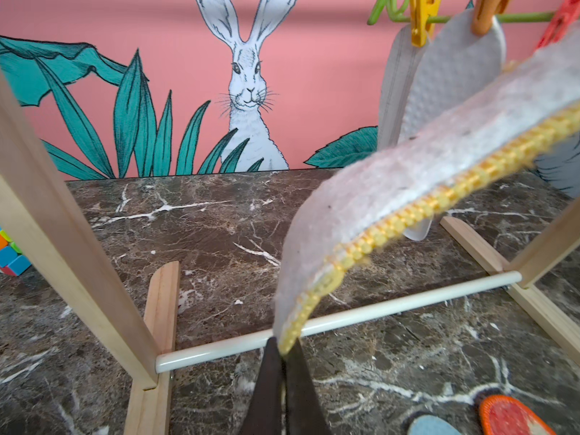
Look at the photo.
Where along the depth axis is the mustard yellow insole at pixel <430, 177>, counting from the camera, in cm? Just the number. 6.3
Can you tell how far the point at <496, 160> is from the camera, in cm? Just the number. 5.8
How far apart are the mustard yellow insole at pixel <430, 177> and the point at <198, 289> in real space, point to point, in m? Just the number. 0.279
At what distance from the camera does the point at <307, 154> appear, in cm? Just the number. 51.4
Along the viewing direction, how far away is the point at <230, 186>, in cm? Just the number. 42.9
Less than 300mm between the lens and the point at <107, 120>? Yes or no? No.
